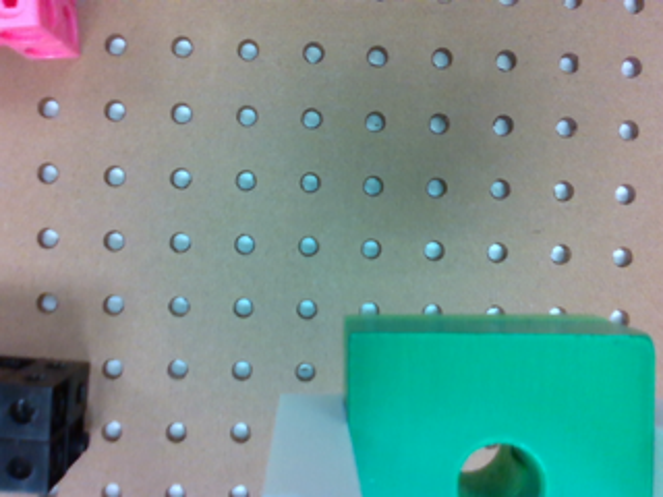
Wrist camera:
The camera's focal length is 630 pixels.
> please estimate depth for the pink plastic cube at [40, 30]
About 21.3cm.
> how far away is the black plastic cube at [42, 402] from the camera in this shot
About 21.5cm.
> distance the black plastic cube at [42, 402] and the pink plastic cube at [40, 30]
About 12.4cm.
